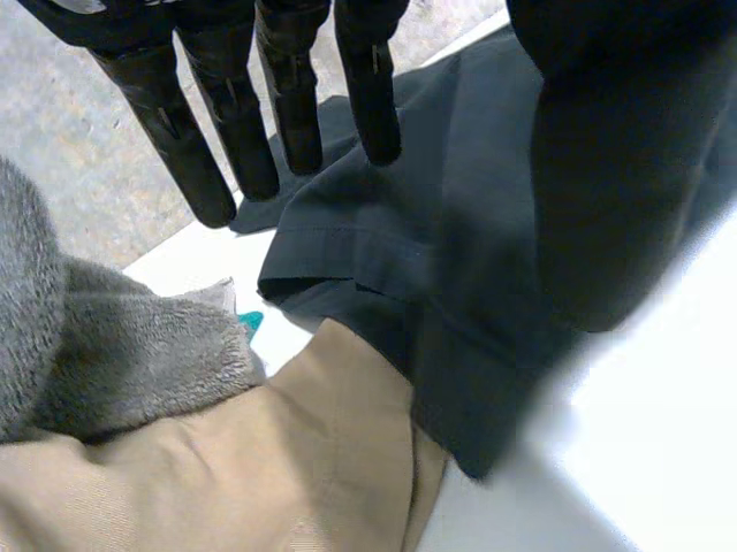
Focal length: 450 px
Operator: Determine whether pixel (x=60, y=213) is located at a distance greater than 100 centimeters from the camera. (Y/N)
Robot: N
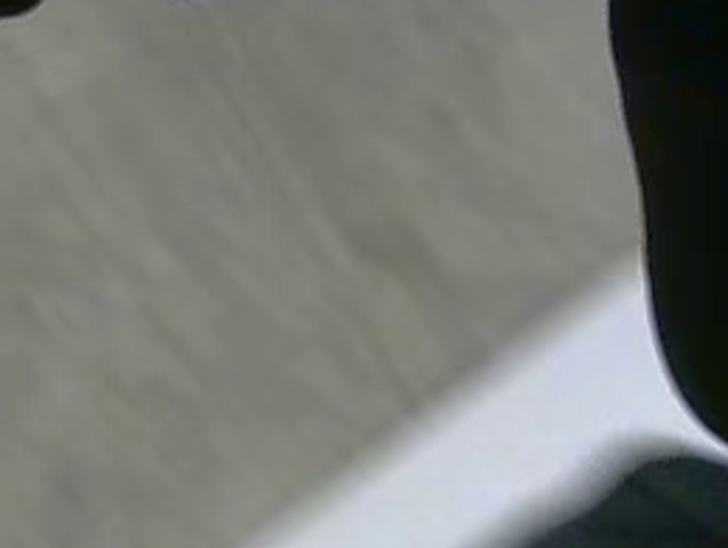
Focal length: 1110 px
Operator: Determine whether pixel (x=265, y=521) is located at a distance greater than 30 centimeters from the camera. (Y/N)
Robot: Y
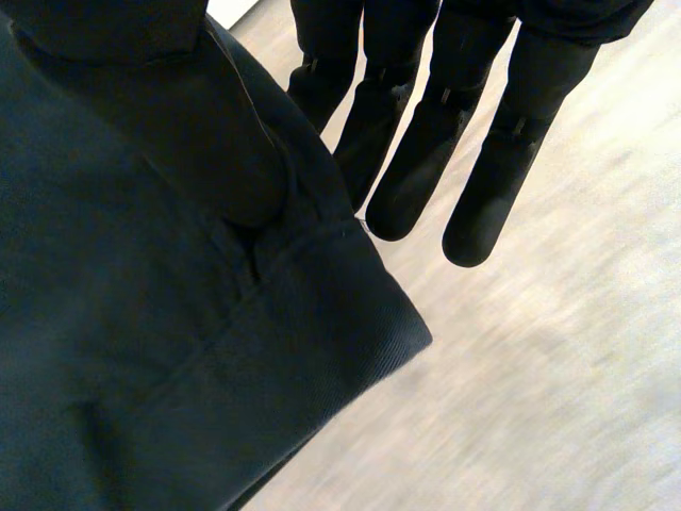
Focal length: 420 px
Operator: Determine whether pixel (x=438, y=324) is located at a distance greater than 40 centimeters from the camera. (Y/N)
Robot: Y
